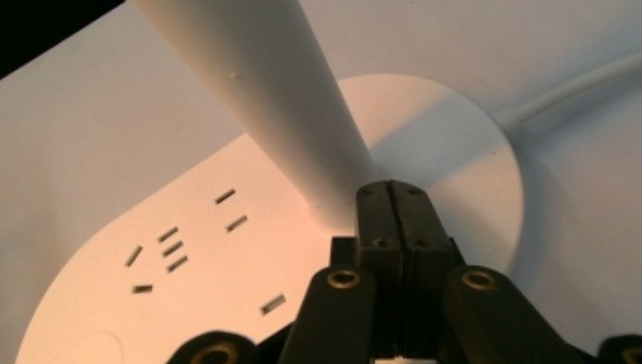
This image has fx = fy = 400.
What distance separates the white table at (631, 240) from the camera? No need to be exact.
121mm
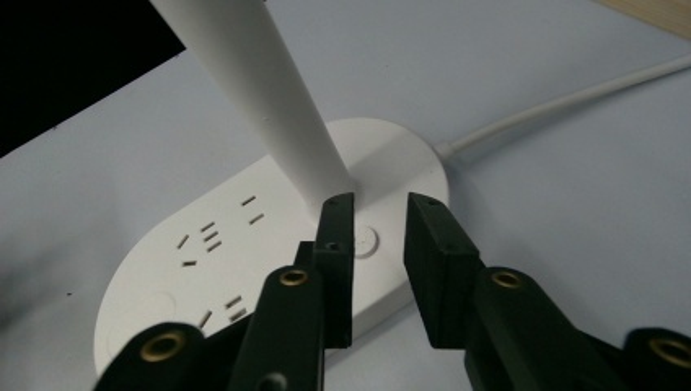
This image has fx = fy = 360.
What distance separates the spot at pixel (339, 207) from the camera? No need to be exact.
93mm
